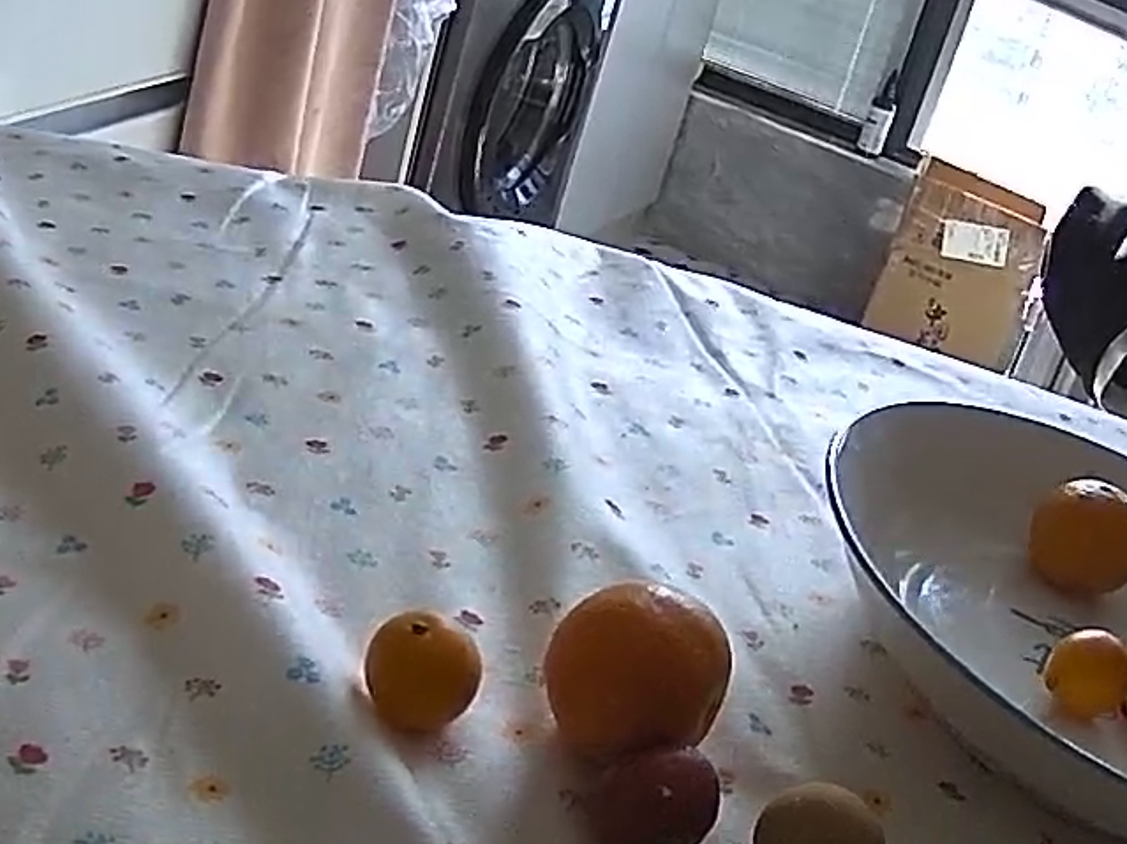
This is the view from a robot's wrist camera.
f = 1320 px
If the large orange at x=639, y=663 were pushed straight toward the small orange at x=424, y=663, which way would it move from the camera's view, left or right?
(A) right
(B) left
-> B
Is it false or true that the small orange at x=424, y=663 lies on the side of the large orange at x=639, y=663 opposite the right?
(A) false
(B) true
-> B
